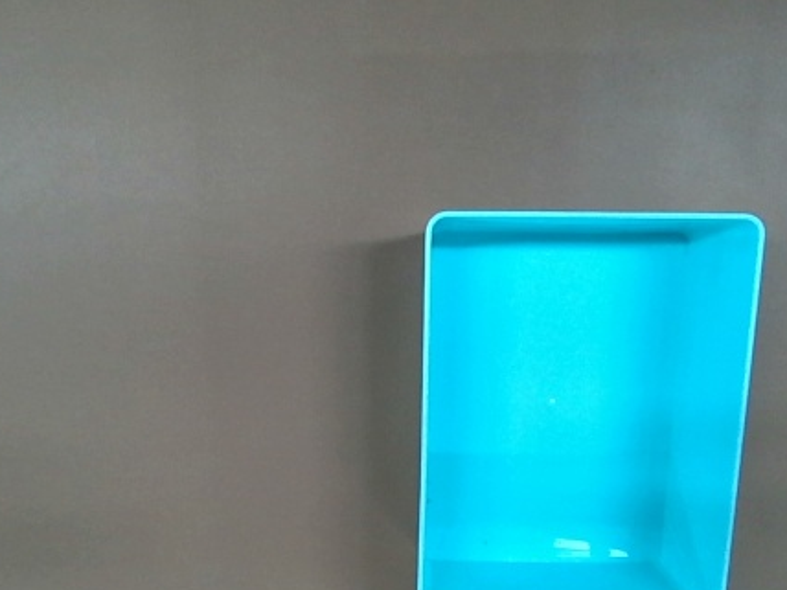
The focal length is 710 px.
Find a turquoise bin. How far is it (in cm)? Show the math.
Position in the image: (589, 335)
Opposite edges: (423, 416), (743, 423)
Apparent size = sqrt((743 - 423)**2 + (423 - 416)**2) = 320 px
Real size ~ 24.4 cm
Depth = focal length * real size / apparent size = 710 * 24.4 / 320 = 54.1 cm
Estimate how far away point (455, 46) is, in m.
0.56
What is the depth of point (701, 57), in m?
0.56
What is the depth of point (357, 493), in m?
0.62
